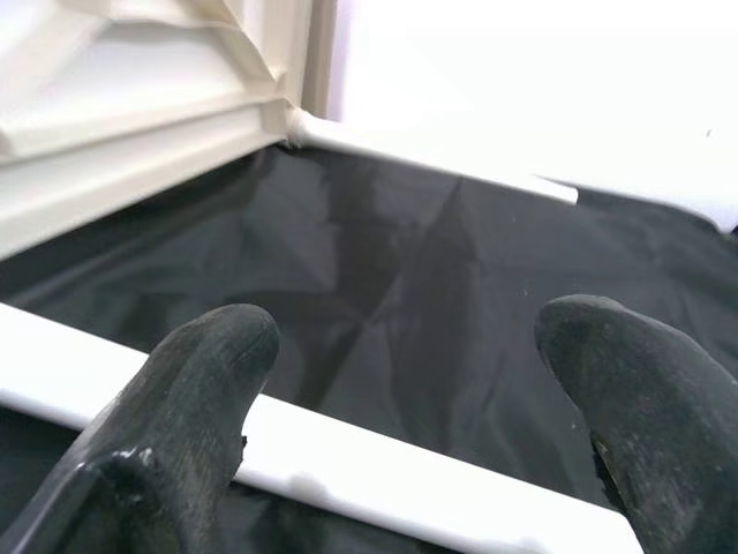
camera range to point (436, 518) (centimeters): 14
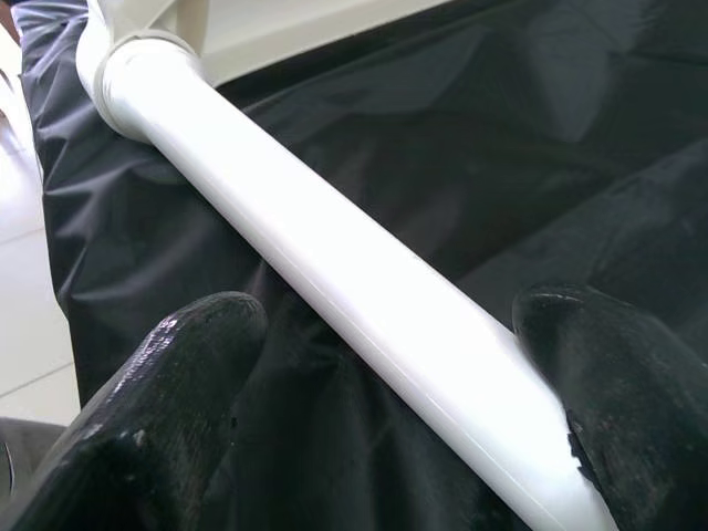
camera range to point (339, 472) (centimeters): 11
